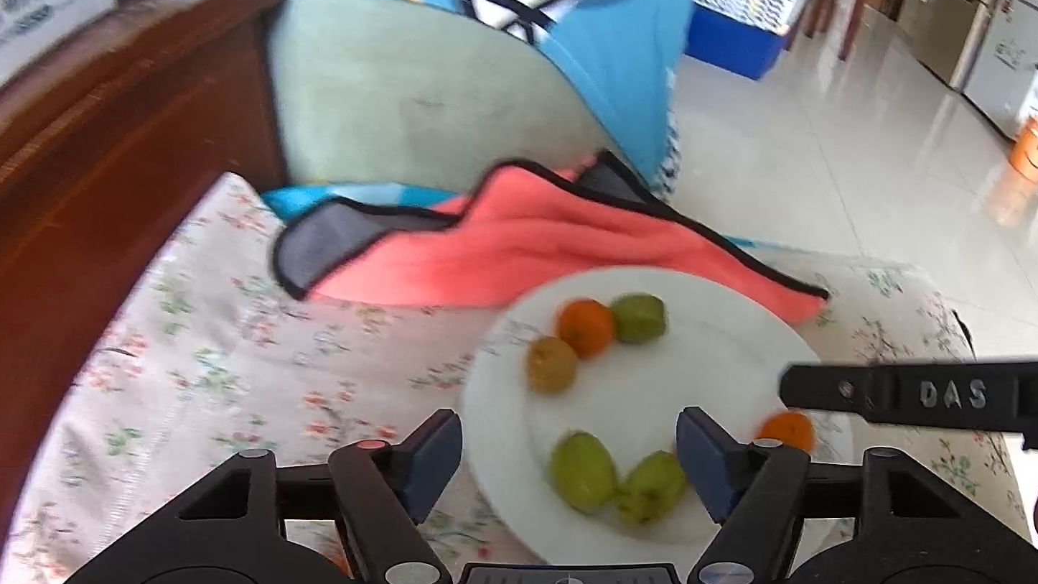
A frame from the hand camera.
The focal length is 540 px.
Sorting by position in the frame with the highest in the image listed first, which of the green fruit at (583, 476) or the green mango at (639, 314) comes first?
The green mango
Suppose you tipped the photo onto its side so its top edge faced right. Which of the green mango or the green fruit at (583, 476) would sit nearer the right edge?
The green mango
